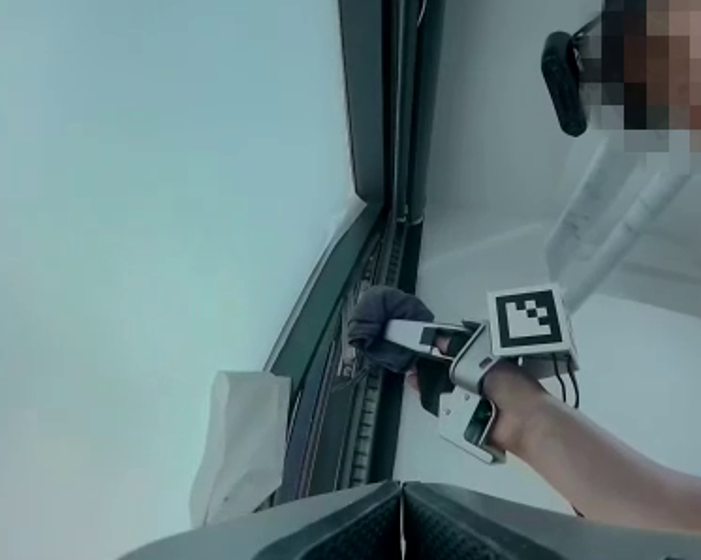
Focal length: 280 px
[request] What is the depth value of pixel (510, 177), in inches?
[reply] Maybe 20in.
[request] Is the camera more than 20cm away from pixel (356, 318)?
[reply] Yes
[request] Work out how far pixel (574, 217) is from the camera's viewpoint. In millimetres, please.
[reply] 745mm from the camera.
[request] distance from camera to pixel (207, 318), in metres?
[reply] Roughly 0.25m.
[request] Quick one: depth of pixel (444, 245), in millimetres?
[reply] About 536mm.
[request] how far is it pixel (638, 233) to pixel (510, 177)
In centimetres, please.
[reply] 66cm
